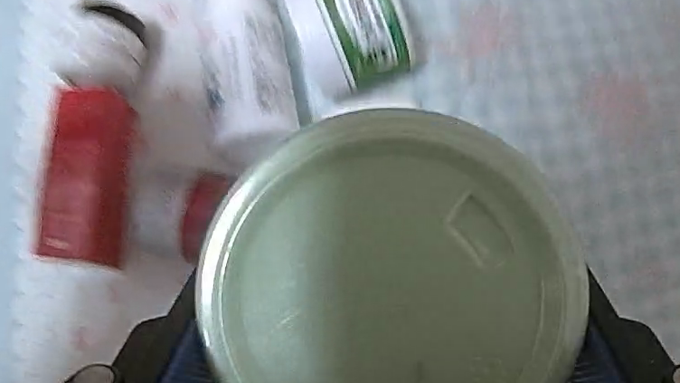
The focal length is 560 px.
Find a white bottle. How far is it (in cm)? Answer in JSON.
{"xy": [249, 76], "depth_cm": 27.1}
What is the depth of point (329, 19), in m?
0.265
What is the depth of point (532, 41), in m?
0.318
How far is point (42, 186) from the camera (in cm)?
25.5
